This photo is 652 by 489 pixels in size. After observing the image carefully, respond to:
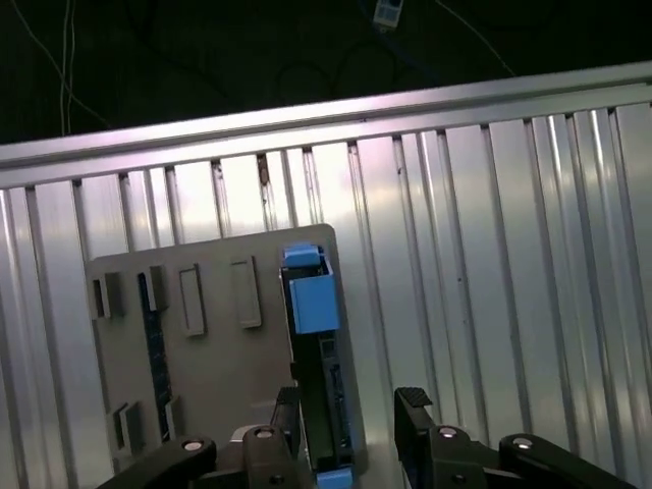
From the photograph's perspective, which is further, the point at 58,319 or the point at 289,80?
the point at 289,80

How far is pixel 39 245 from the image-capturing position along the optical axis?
0.344 metres

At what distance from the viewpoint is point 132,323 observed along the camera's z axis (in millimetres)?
336

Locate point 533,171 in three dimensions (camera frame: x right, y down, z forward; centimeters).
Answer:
(18.9, -7.0, 36.2)

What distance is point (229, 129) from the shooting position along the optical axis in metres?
0.350

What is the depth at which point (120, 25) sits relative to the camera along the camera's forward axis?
118.4cm

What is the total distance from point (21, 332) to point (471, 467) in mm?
382

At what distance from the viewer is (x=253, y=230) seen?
1.146 feet

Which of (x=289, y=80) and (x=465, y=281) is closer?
(x=465, y=281)

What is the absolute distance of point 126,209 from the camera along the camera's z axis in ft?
1.141

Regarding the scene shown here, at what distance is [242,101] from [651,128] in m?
1.042

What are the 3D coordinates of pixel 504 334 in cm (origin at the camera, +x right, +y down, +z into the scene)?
(16.1, 7.6, 35.8)

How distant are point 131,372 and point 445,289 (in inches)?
10.94

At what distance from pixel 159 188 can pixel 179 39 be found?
1055 mm

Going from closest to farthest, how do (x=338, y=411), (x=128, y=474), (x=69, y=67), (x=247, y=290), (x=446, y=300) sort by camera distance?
(x=128, y=474), (x=338, y=411), (x=247, y=290), (x=446, y=300), (x=69, y=67)

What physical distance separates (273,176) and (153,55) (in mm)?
1082

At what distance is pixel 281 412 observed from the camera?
0.429ft

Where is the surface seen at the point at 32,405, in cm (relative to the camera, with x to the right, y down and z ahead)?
(-24.9, 13.4, 34.1)

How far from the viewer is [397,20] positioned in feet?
3.922

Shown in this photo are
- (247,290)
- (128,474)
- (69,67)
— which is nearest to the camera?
(128,474)

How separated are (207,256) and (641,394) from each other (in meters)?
0.404

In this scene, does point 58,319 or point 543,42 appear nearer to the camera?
point 58,319

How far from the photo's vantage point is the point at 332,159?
0.354 meters
